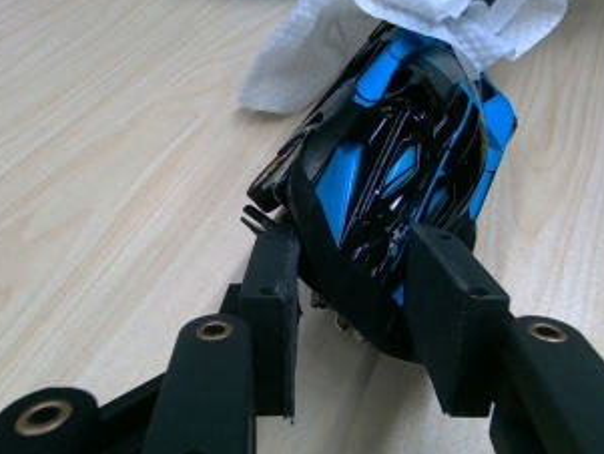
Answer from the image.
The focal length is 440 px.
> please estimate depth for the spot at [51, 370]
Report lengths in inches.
5.5
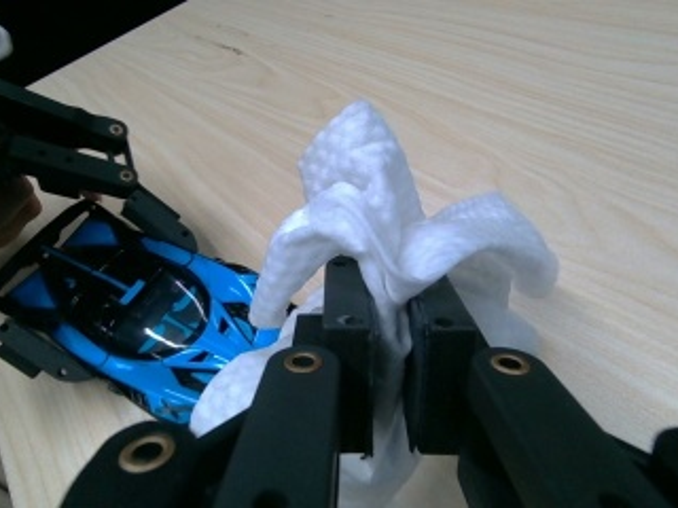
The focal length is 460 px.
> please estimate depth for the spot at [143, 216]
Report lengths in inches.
7.9
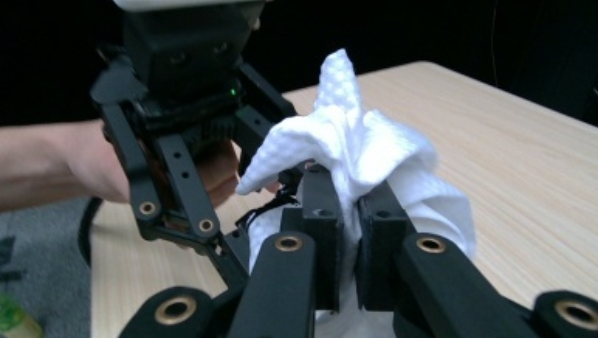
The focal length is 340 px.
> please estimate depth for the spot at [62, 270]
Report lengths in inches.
44.5
